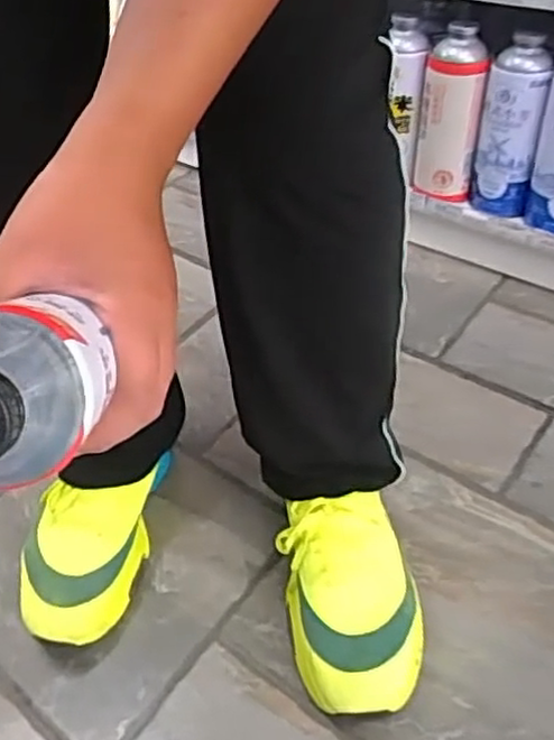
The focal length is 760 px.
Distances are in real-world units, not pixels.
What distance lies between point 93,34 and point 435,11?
26.85 inches

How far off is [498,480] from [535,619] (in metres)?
0.150

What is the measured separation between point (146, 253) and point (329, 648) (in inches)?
17.90

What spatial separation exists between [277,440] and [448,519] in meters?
0.298

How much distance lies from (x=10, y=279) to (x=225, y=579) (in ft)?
1.745

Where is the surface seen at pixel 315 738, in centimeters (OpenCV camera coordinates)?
(2.8, 30.1, 68.8)

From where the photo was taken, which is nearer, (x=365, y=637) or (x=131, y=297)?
(x=131, y=297)

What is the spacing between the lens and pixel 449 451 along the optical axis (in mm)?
913

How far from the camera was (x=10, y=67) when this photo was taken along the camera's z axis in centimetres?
51.2

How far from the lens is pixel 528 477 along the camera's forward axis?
92.0 centimetres

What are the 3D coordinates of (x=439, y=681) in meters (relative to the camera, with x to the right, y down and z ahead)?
(0.139, 0.270, 0.738)

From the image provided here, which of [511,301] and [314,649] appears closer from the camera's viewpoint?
[314,649]

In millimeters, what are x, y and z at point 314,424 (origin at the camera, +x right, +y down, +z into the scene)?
(29, 42, 645)

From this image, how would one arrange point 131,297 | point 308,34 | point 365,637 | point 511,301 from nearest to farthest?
point 131,297 < point 308,34 < point 365,637 < point 511,301

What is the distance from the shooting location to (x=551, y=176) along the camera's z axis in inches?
39.44

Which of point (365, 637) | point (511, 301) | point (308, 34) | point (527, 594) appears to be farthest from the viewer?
point (511, 301)

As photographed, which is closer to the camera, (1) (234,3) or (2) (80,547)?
(1) (234,3)

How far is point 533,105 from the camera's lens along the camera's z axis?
0.965 m

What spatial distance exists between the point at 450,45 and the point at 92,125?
77.2 centimetres

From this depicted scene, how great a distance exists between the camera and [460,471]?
89.6 cm

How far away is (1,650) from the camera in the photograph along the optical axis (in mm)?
748

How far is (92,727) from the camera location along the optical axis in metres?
0.698

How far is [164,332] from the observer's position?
349mm
